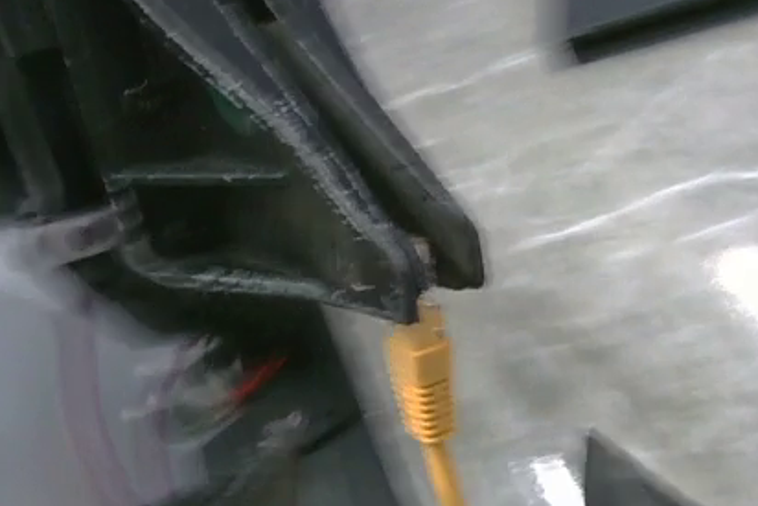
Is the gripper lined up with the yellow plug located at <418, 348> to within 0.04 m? yes
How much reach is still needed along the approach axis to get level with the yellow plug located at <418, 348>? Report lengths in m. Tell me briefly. Roughly 0.012 m.
